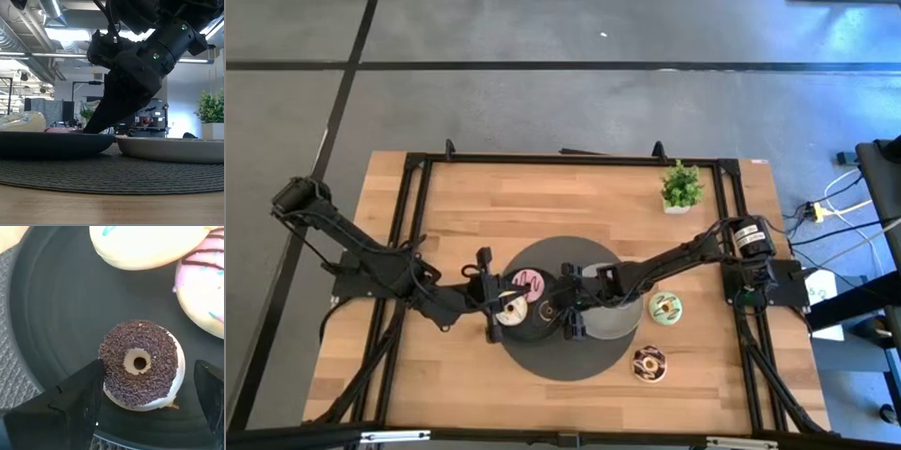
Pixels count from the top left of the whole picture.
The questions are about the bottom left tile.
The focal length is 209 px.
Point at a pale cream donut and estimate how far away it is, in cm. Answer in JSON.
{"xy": [147, 241], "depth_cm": 11.4}
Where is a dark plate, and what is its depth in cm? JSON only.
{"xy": [48, 321], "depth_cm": 13.7}
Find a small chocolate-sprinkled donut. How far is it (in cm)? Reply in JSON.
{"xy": [142, 372], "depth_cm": 10.4}
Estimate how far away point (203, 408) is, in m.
0.10
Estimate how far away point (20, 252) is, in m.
0.13
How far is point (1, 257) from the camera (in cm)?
16.9
